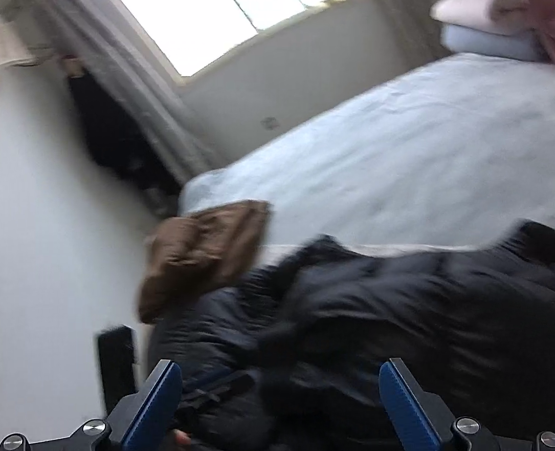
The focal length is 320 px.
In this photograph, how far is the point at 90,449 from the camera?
0.175 feet

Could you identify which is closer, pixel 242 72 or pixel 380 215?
pixel 380 215

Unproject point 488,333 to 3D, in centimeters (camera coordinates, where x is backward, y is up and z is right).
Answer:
(-16.9, -6.7, 14.4)

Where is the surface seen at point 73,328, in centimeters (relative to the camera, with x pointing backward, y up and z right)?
(-111.8, -41.4, -90.3)

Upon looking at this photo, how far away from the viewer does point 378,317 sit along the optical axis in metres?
0.222

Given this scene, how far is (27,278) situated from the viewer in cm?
100.8

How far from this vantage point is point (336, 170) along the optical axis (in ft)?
2.697

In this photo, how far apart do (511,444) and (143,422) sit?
0.108m

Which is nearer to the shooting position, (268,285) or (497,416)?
(497,416)

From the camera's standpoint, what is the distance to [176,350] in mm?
474

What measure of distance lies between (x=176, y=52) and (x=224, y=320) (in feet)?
7.565

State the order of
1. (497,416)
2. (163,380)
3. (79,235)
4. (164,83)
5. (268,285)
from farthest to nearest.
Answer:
1. (164,83)
2. (79,235)
3. (268,285)
4. (497,416)
5. (163,380)

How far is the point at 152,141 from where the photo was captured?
1850mm

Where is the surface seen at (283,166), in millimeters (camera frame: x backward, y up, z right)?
(-1018, 193, 18)

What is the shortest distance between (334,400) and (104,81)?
6.991ft

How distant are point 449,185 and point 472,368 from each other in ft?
1.611

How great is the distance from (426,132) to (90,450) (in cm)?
89.4

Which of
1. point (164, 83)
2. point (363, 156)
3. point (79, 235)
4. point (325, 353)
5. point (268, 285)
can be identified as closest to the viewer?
point (325, 353)

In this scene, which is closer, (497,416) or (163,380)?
(163,380)

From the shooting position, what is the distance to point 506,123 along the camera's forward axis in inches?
24.21

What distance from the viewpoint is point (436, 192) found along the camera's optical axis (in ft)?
1.858

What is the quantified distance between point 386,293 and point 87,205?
1782 millimetres

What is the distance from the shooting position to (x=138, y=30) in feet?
6.151
